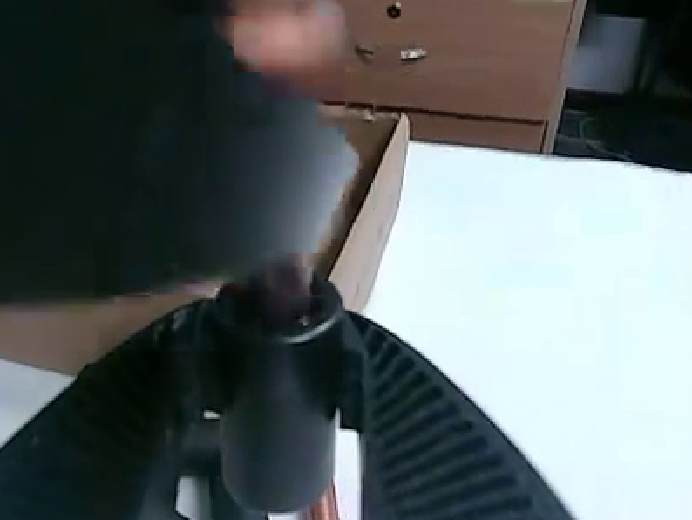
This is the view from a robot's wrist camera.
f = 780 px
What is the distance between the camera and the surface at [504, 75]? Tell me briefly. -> Estimated at 1154 mm.
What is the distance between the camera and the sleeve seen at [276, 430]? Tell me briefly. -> Estimated at 121 mm.
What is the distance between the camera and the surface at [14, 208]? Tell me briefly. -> Estimated at 57 mm.
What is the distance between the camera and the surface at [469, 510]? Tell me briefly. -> Estimated at 89 mm.
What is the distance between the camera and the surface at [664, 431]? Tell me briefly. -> Estimated at 290 mm.
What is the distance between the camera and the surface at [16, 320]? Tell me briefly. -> Estimated at 281 mm.
